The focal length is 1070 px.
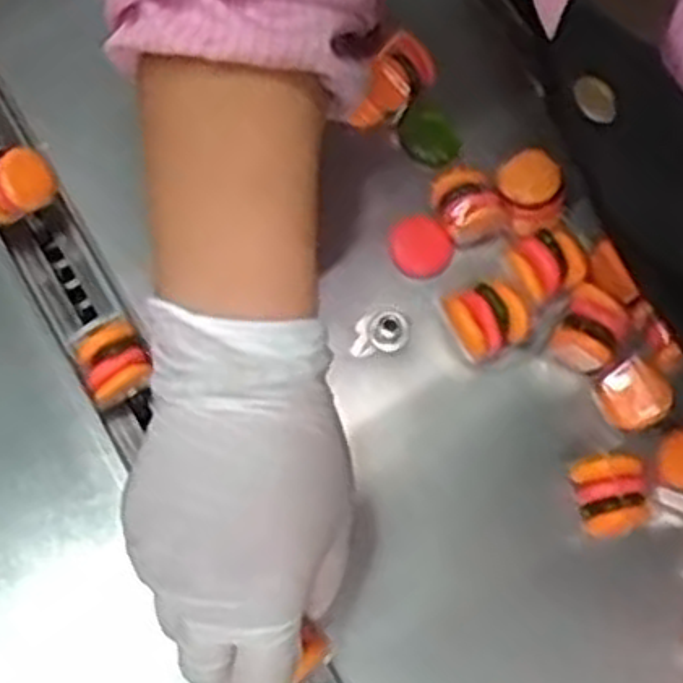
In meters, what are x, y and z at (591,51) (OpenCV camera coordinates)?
(0.071, -0.082, 0.307)

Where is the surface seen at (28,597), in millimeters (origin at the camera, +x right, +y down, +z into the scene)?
(-327, 268, 1098)

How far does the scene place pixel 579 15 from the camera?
0.301 m

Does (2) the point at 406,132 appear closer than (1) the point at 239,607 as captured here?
No

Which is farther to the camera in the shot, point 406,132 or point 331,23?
point 406,132

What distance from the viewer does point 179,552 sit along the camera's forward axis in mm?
367

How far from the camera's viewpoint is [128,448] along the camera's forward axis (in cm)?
51.7

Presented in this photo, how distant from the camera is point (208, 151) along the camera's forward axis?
1.231ft

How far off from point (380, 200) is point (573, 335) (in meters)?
0.114

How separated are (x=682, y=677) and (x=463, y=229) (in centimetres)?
22.0

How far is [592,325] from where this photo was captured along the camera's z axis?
463mm

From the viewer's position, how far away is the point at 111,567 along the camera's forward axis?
1.160m

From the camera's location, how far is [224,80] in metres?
0.369

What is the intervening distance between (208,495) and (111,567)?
84.7cm

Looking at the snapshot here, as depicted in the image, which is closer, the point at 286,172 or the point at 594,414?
the point at 286,172

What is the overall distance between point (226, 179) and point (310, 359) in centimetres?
6.9

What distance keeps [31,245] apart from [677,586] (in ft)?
1.145

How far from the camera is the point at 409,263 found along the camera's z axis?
494mm

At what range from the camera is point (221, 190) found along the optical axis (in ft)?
1.235

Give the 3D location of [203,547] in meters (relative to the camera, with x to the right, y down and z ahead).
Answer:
(-0.047, 0.071, 0.363)

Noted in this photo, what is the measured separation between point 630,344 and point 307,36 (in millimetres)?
206
